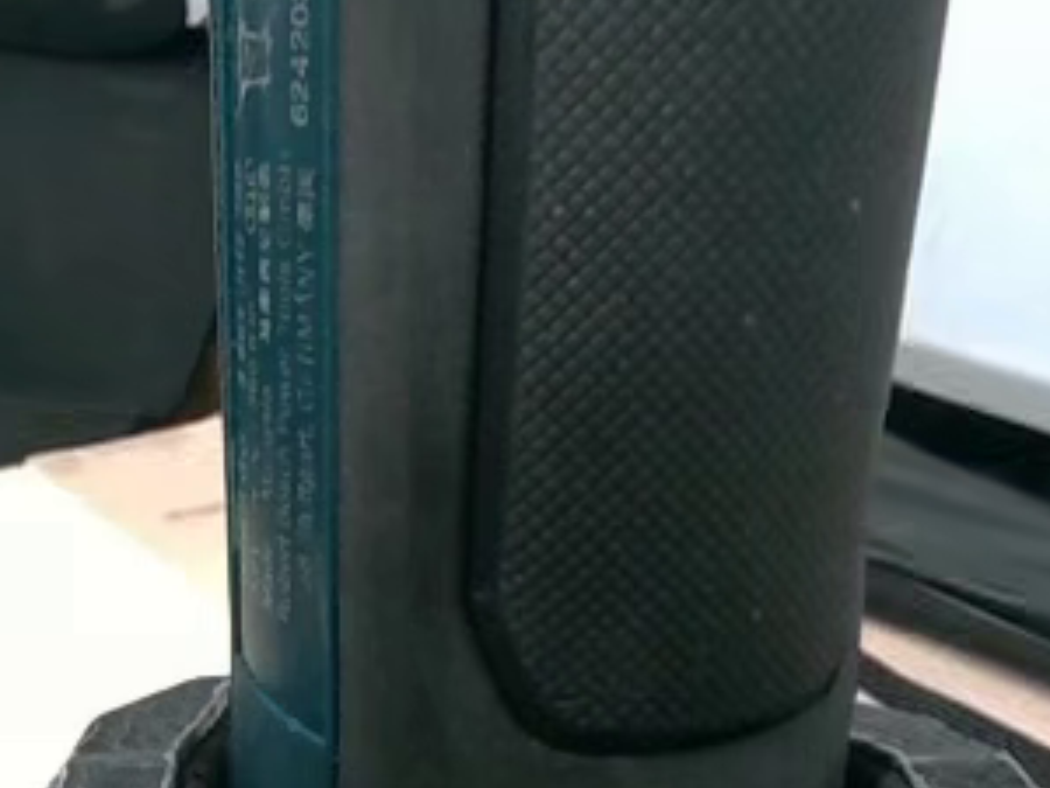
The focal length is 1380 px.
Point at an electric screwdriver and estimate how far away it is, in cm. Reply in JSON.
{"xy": [586, 8], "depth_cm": 5.7}
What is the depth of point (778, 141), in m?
0.060
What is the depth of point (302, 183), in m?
0.062
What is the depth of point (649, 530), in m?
0.064
